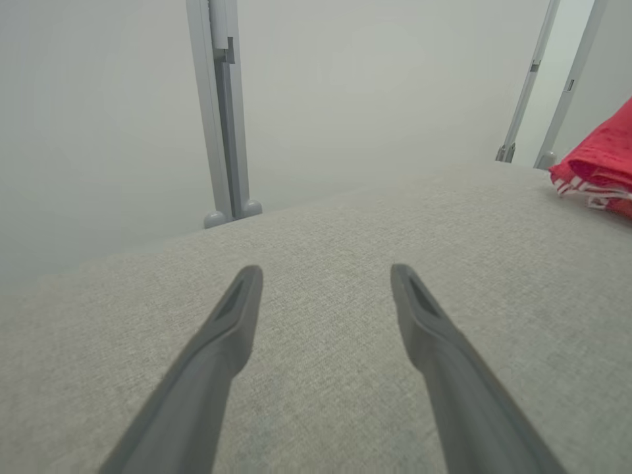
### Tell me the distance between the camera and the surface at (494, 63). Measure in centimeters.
88.8 centimetres

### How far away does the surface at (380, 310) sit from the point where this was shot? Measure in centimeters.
18.9 centimetres

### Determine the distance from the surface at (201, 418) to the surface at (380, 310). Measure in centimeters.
14.2 centimetres

